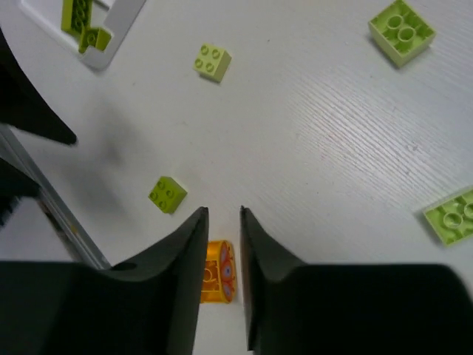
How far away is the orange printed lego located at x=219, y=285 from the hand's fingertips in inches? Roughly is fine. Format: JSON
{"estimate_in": 6}
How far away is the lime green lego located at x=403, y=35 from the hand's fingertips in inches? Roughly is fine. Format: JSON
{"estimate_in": 9}
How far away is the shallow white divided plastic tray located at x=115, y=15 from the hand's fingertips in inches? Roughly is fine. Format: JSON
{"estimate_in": 14}
